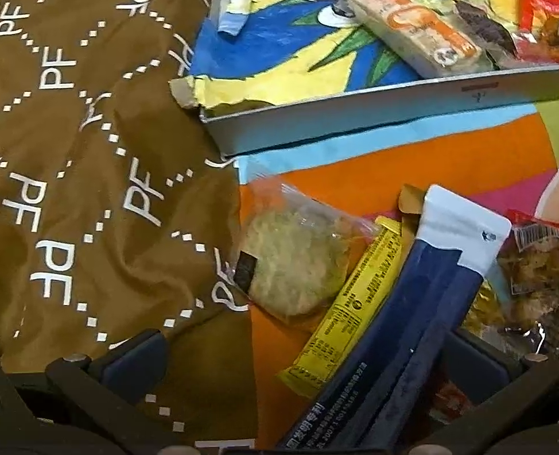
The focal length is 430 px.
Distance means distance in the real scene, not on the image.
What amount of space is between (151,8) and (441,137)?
8.45 inches

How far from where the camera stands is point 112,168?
0.714 feet

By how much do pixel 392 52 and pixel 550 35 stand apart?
121 mm

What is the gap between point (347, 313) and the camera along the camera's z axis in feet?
0.601

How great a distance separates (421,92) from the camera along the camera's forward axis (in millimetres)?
231

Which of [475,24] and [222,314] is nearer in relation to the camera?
[222,314]

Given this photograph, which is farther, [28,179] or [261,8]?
[261,8]

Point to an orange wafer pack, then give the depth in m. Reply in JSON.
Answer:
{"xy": [416, 26], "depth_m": 0.254}

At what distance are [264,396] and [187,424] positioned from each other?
36mm

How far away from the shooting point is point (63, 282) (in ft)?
0.648

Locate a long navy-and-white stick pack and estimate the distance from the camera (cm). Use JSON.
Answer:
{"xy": [407, 322], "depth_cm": 16.3}

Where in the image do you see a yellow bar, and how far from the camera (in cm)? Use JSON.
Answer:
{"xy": [350, 313], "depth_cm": 18.3}

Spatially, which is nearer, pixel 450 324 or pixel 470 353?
pixel 470 353

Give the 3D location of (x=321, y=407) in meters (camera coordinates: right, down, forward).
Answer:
(0.015, 0.066, 0.148)

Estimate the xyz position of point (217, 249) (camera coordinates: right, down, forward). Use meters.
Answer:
(-0.033, 0.011, 0.226)

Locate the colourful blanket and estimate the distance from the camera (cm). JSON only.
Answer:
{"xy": [422, 173], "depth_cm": 24.0}

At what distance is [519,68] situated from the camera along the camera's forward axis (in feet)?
0.766

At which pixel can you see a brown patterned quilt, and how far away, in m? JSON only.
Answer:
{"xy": [14, 121], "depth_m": 0.246}

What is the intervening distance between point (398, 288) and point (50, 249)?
0.564ft

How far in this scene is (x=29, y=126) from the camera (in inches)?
9.75

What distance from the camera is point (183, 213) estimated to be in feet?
0.778

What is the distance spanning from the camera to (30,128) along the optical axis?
0.247 meters

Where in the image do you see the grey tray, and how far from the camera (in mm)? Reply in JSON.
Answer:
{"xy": [416, 104], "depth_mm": 241}
